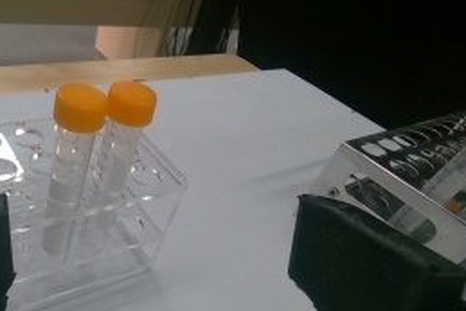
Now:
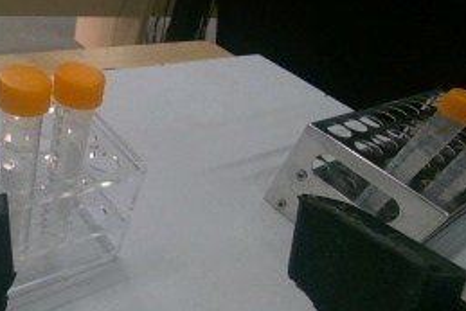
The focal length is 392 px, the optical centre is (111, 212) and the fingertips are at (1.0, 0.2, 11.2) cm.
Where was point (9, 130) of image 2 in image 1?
[59, 143]
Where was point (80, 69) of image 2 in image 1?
[132, 87]
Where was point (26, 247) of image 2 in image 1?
[65, 257]
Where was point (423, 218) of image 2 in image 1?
[461, 240]
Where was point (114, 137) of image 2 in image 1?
[154, 151]
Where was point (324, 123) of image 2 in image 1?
[359, 141]
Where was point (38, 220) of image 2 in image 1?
[80, 231]
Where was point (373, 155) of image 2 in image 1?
[406, 174]
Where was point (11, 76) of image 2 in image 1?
[69, 93]
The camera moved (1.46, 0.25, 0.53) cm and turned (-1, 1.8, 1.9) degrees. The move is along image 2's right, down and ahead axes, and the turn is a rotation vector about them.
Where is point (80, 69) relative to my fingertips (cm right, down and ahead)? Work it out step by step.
In image 1: (132, 87)
Lens distortion: small
Corrected for the turn = (132, 87) rotated by (1, -1.8, -1.9) degrees = (115, 79)
Parallax in x = 115 - 80 = 35 px
Pixels from centre = 115 - 111 = 4 px
Depth = (focal length * move right - pixels from centre * move ahead) / parallax = (392 * 1.46 - 4 * 0.53) / 35 = (572.32 - 2.12) / 35 = 570.2 / 35 = 16.3 cm
Right of the camera = (x - centre x) * depth / focal length = (80 - 111) * 16.3 / 392 = -1.3 cm
Down from the camera = (y - centre y) * depth / focal length = (69 - 212) * 16.3 / 392 = -5.9 cm
From the fingertips = (right, down, depth) - fingertips = (-1.3, -5.9, 16.3) - (1.0, 0.2, 11.2) = (-2.3, -6.1, 5.1) cm
If I closed now, would that point be between the fingertips? no
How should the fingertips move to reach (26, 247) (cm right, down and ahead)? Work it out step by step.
In image 1: (65, 257)
Lens distortion: small
Corrected for the turn = (65, 257) rotated by (1, -1.8, -1.9) degrees = (54, 252)
Parallax in x = 54 - 26 = 28 px
Pixels from centre = 54 - 111 = -57 px
Depth = (focal length * move right - pixels from centre * move ahead) / parallax = (392 * 1.46 - (-57) * 0.53) / 28 = (572.32 - (-30.21)) / 28 = 602.53 / 28 = 21.5 cm
Right of the camera = (x - centre x) * depth / focal length = (26 - 111) * 21.5 / 392 = -4.7 cm
Down from the camera = (y - centre y) * depth / focal length = (247 - 212) * 21.5 / 392 = 1.9 cm
From the fingertips = (right, down, depth) - fingertips = (-4.7, 1.9, 21.5) - (1.0, 0.2, 11.2) = (-5.7, 1.7, 10.3) cm
If I closed now, would that point be between the fingertips? no
